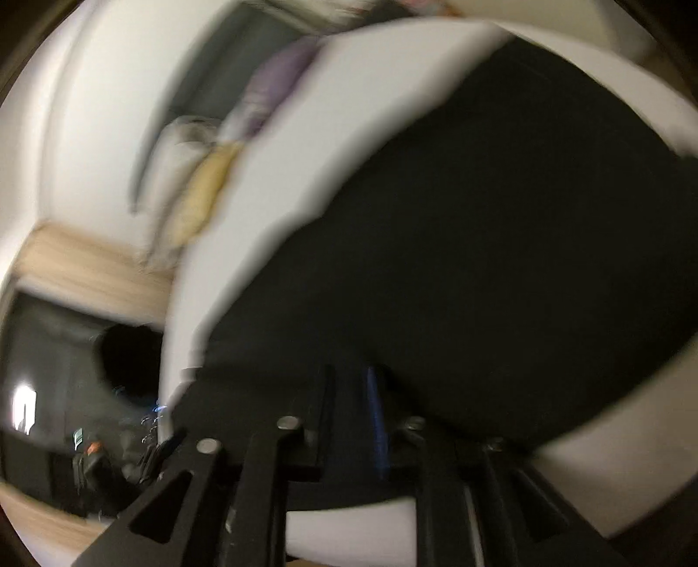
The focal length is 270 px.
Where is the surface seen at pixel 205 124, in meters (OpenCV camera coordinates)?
(-1.018, -1.265, 1.403)

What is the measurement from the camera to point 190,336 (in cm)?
65.3

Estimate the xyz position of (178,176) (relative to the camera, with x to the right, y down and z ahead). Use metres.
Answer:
(-0.999, -0.737, 1.219)

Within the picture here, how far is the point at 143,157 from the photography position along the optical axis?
4.849 feet

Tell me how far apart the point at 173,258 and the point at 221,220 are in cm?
141.9

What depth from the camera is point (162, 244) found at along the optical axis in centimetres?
153.7

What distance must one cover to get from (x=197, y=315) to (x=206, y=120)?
5.514 ft

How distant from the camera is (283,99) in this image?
0.621 meters

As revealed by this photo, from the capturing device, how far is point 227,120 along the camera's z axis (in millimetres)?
1407

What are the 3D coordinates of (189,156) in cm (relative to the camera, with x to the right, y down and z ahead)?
(-91.5, -83.3, 117.8)

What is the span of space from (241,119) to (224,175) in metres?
0.252

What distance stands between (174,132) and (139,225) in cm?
66.4

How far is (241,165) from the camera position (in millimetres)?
736

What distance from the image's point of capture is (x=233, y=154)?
0.951 metres

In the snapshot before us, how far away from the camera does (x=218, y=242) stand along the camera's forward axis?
0.635m

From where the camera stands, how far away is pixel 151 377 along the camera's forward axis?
1.552m

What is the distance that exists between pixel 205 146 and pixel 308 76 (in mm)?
1119
